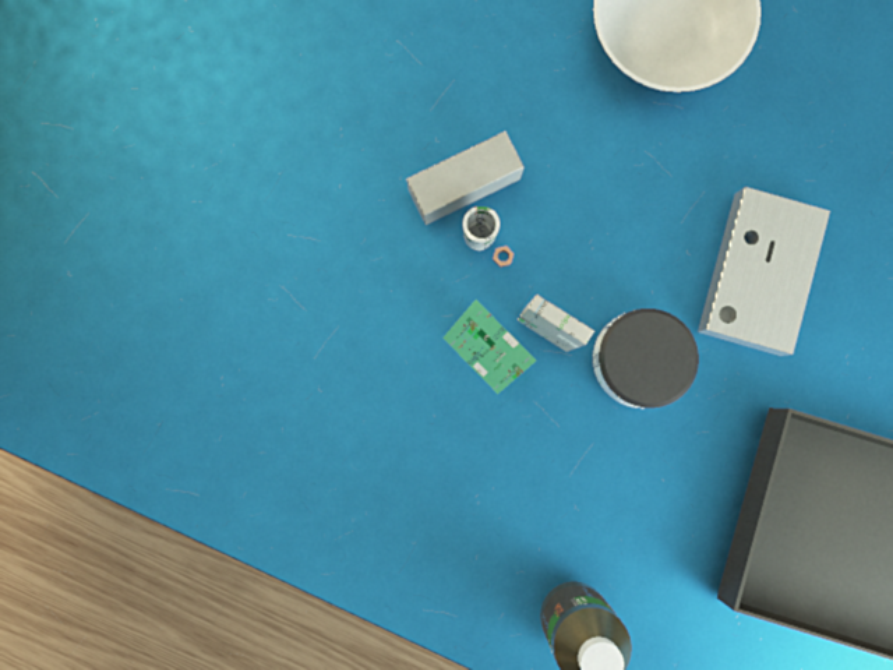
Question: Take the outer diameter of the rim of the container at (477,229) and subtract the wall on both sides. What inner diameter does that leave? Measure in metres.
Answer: 0.025

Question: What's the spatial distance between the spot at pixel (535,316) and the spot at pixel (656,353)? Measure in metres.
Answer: 0.120

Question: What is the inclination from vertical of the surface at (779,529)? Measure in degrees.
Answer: 90

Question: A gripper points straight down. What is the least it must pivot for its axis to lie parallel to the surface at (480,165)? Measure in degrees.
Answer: 90

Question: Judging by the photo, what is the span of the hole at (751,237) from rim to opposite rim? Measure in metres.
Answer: 0.013

